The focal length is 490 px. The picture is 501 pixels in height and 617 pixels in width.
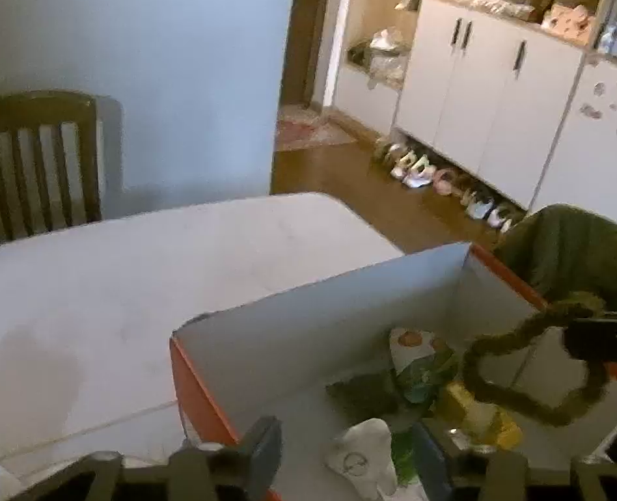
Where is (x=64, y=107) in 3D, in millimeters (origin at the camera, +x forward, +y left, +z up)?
(948, 540, 330)

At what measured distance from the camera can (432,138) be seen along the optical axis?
2482mm

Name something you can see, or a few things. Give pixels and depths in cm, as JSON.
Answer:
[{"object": "white tooth-shaped toy", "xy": [364, 457], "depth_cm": 31.5}, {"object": "open cardboard box", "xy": [243, 326], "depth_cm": 32.4}, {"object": "white table", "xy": [100, 274], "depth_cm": 49.3}]

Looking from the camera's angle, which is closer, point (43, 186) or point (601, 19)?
point (43, 186)

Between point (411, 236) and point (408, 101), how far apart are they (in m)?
0.899

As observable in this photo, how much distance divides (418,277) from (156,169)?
106.3 cm

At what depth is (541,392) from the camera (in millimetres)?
379

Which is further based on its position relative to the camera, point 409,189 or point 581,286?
point 409,189

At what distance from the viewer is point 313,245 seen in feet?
1.908

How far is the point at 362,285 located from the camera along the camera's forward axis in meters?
0.375

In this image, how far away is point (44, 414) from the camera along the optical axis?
343mm

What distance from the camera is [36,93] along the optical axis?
3.046 feet

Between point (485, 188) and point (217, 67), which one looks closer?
point (217, 67)

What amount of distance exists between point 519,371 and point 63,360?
1.356ft

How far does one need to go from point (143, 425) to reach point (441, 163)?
241.1 cm

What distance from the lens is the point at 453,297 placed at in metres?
0.455

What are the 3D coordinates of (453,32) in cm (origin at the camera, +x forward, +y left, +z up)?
(219.2, -69.3, 111.5)

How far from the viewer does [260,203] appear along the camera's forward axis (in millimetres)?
647
